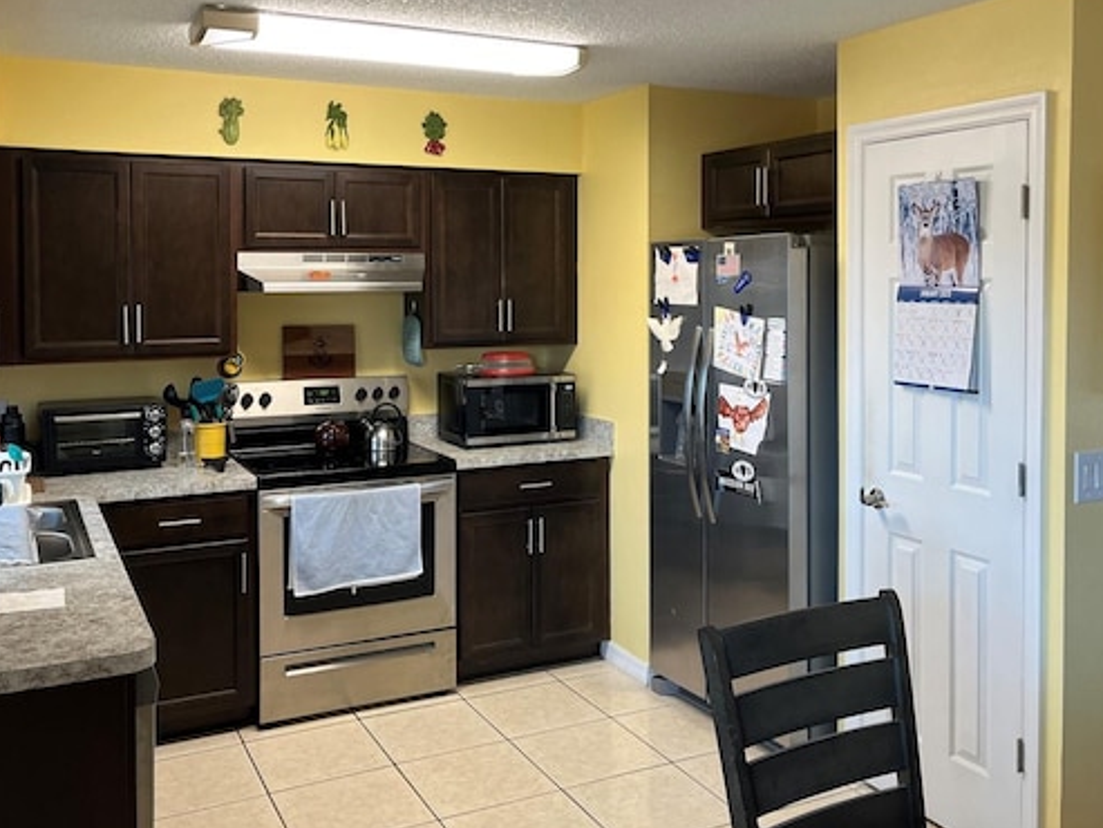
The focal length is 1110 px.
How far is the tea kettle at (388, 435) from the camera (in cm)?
445.3
